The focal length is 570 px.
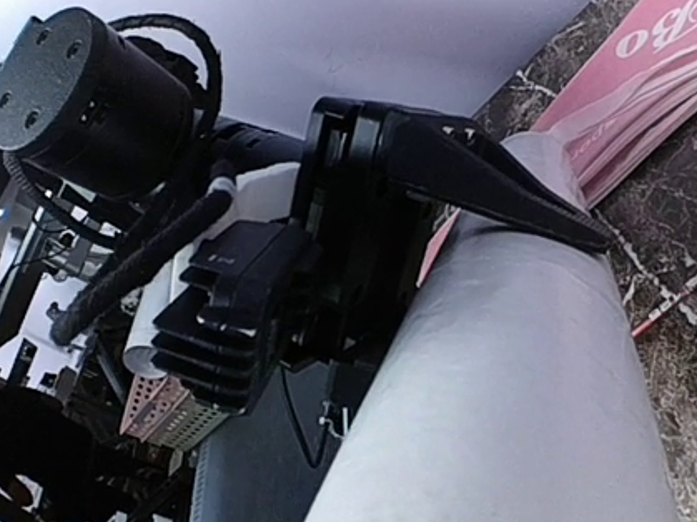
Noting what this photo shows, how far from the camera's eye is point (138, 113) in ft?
0.613

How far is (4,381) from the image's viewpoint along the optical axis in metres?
2.952

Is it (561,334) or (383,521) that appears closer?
(383,521)

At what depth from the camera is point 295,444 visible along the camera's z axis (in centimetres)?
60.0

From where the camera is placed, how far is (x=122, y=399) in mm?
3416

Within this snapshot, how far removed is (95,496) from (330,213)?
113.89 inches

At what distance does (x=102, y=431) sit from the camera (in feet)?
9.984

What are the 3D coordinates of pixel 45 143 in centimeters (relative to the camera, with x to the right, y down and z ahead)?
(-9.9, -3.9, 16.6)

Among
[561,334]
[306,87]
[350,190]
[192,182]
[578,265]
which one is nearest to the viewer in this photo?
[561,334]

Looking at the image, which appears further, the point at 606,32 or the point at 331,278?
the point at 606,32

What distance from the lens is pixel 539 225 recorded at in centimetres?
16.5

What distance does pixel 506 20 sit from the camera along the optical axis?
59.7 cm

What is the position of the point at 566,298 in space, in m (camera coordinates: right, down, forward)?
(0.050, 0.008, 0.126)

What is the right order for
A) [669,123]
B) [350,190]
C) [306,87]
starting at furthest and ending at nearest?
[306,87]
[669,123]
[350,190]

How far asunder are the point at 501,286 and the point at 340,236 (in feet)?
0.227

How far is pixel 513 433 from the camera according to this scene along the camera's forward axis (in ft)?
0.250

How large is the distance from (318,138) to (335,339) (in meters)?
0.070

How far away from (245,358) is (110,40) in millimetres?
123

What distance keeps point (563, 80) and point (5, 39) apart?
0.653 m

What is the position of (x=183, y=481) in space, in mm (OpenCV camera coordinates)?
(-265, 343, 831)

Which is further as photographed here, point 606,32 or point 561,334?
point 606,32

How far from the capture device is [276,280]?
0.123 metres

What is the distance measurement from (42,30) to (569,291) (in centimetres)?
19.9
